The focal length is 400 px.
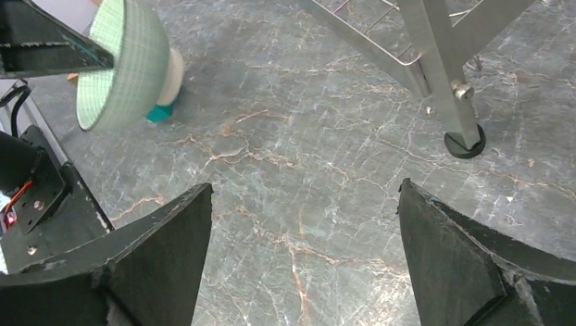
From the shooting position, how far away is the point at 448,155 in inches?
9.53

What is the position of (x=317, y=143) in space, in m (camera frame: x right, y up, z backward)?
(0.022, 0.015, -0.302)

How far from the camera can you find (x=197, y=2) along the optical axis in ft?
1.676

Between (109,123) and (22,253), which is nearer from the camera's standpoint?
(109,123)

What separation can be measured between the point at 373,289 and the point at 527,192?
0.329ft

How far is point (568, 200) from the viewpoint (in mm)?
197

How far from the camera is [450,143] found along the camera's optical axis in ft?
0.786

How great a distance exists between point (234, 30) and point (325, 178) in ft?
0.764

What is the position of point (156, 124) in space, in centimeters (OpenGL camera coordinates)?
(-13.9, 4.1, -43.1)

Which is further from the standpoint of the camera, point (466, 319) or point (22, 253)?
point (22, 253)

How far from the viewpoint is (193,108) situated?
1.337ft

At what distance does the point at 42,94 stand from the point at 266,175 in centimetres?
50.8

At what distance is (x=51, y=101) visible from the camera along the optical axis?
0.609 m

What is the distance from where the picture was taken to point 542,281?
5.7 centimetres

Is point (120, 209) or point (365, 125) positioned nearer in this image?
point (365, 125)

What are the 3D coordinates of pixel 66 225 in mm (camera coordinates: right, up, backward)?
(-228, -64, -427)

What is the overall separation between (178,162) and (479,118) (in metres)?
0.263

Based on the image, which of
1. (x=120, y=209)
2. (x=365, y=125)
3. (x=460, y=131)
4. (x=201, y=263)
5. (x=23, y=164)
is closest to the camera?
(x=201, y=263)

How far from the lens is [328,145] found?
295mm

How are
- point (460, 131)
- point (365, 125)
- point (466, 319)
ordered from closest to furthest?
point (466, 319), point (460, 131), point (365, 125)

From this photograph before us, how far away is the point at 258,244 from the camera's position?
0.289 metres

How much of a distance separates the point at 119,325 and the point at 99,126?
0.805 feet

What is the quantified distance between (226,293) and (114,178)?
21.1 centimetres
